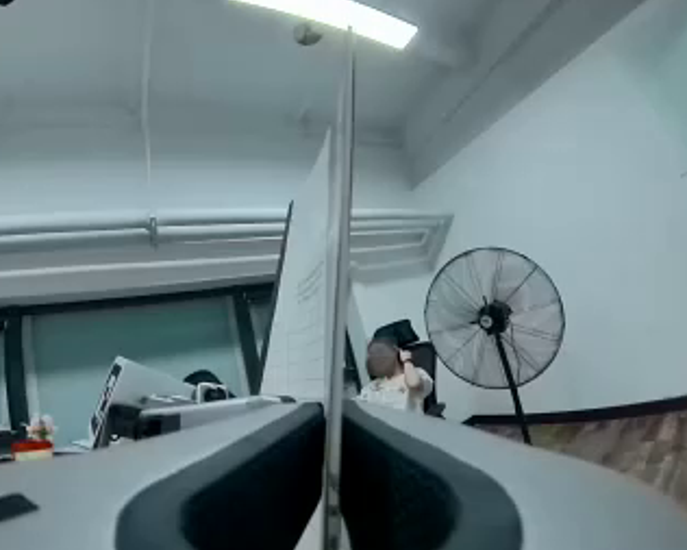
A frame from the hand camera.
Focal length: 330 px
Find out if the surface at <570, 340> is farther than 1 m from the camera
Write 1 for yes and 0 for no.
1
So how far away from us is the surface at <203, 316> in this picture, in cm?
Approximately 229.0 cm
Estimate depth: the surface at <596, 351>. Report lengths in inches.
Approximately 76.3 in
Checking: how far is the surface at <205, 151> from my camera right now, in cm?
Approximately 230.6 cm
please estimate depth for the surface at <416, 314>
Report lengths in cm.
Approximately 296.5 cm
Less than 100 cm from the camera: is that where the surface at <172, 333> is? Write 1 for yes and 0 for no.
0
